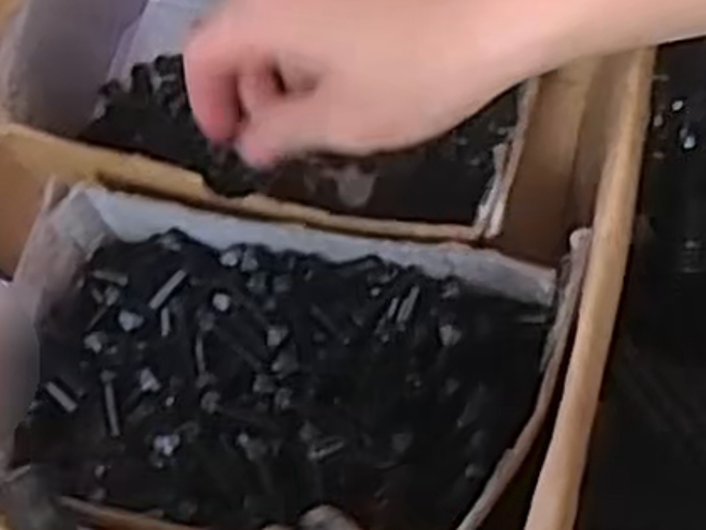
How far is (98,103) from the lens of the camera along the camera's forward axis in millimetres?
556

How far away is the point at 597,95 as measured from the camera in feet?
1.551

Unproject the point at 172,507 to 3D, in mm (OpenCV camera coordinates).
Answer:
(-62, 83, 393)

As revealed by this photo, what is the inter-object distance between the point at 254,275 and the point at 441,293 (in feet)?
0.238

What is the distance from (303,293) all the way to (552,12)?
13.7 centimetres

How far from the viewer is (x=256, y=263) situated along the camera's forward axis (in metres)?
0.442

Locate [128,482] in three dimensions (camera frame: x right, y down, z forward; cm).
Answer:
(-7.8, 7.5, 39.8)

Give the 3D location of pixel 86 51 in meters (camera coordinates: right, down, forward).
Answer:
(-0.128, -0.102, 0.552)

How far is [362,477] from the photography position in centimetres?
40.7

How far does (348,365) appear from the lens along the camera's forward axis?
1.398ft

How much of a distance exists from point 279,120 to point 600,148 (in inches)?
5.13

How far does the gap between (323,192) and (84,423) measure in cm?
17.5

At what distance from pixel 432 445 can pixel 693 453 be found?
0.426ft

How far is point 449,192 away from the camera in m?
0.521

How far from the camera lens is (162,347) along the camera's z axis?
0.431 metres

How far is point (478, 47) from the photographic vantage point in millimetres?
390

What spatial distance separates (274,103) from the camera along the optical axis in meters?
0.455
